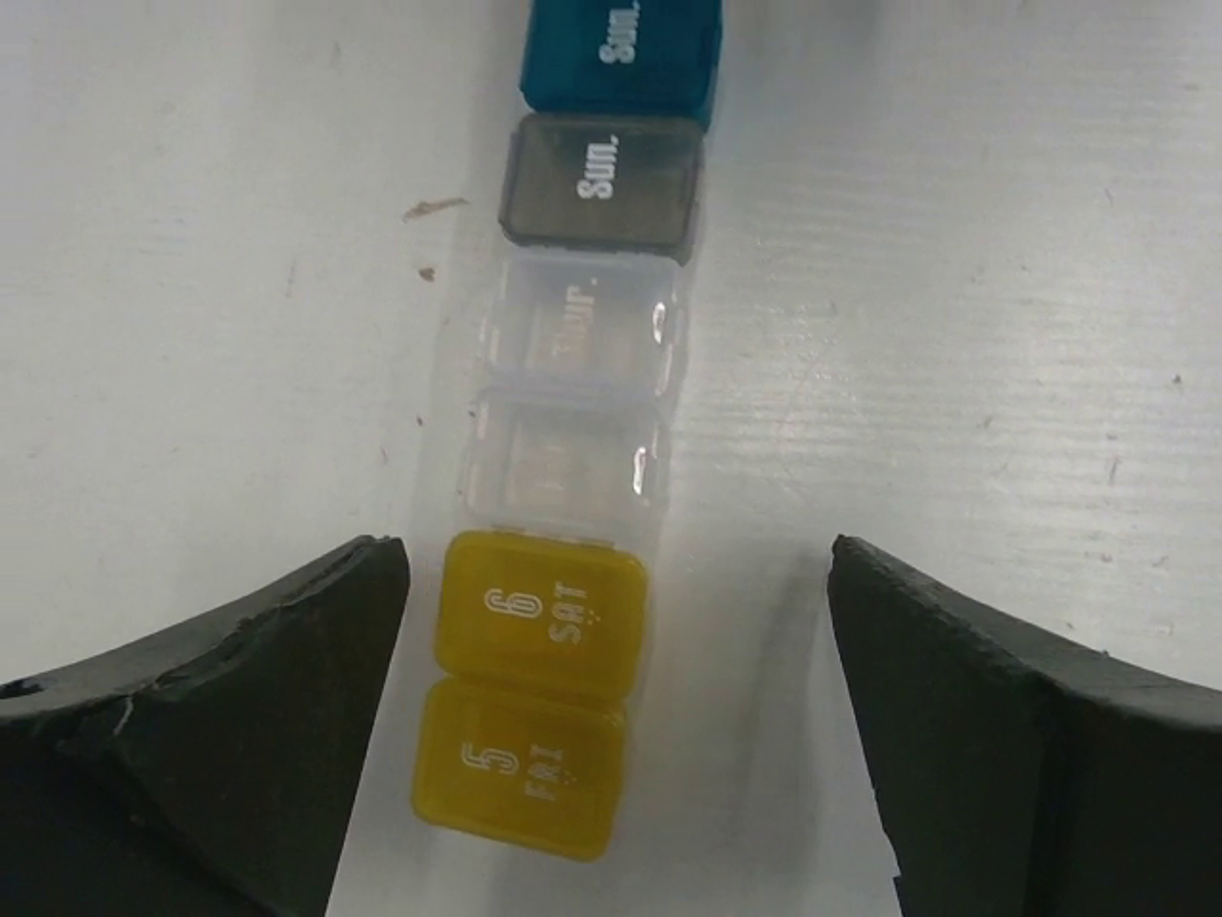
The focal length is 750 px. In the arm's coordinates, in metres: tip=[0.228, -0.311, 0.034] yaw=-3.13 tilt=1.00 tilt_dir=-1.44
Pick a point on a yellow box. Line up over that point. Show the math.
Yellow box: pixel (516, 768)
Going straight down, the gripper lands at: (612, 556)
Error right in the picture ≈ -0.017 m
Error up in the picture ≈ -0.040 m
Picture right, in the arm's axes = (cos(yaw), sin(yaw)) = (cos(-3.13), sin(-3.13)) = (-1.000, -0.012)
Picture up, in the arm's axes = (-sin(yaw), cos(yaw)) = (0.012, -1.000)
Move = error right × picture right + error up × picture up = -0.017 × (-1.000, -0.012) + (-0.040) × (0.012, -1.000) = (0.017, 0.040) m
Goal = tip + move = (0.228, -0.311) + (0.017, 0.040) = (0.245, -0.271) m
Distance to move = √(0.017² + 0.040²) = 0.043 m
Lined up before moving (within 0.02 m)? 0.043 ≥ 0.02, so no
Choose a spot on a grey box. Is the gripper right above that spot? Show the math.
Grey box: pixel (592, 182)
Going straight down, the gripper lands at: (612, 556)
Error right in the picture ≈ -0.002 m
Error up in the picture ≈ 0.074 m
Picture right, in the arm's axes = (cos(yaw), sin(yaw)) = (cos(-3.13), sin(-3.13)) = (-1.000, -0.012)
Picture up, in the arm's axes = (-sin(yaw), cos(yaw)) = (0.012, -1.000)
Move = error right × picture right + error up × picture up = -0.002 × (-1.000, -0.012) + 0.074 × (0.012, -1.000) = (0.003, -0.074) m
Goal = tip + move = (0.228, -0.311) + (0.003, -0.074) = (0.231, -0.385) m
Distance to move = √(0.003² + (-0.074)²) = 0.074 m
Lined up (within 0.02 m)? 0.074 ≥ 0.02, so no
